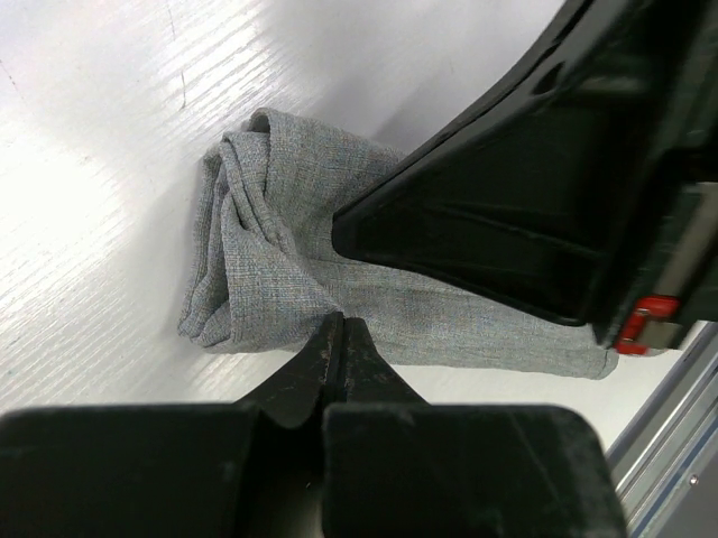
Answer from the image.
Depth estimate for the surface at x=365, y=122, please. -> 18.5 cm, roughly.
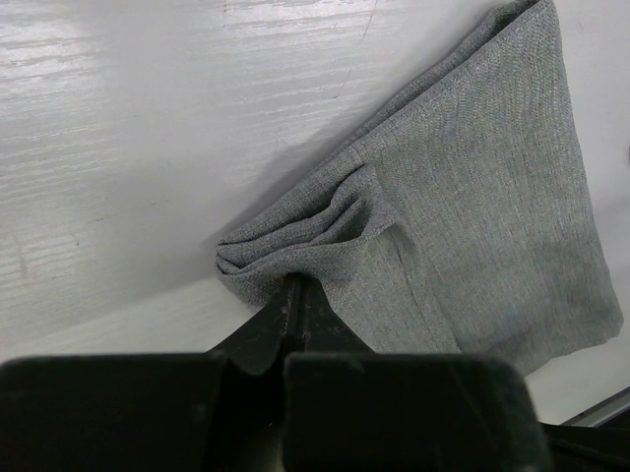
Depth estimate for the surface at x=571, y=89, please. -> 18.9 cm, roughly.
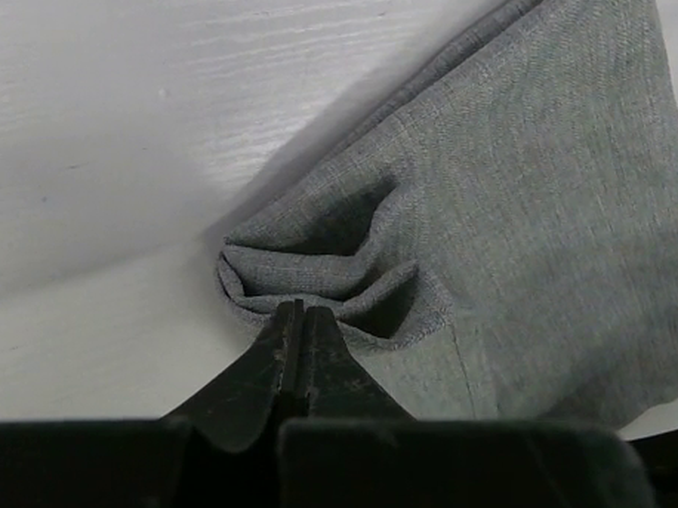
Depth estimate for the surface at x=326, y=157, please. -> 18.0 cm, roughly.
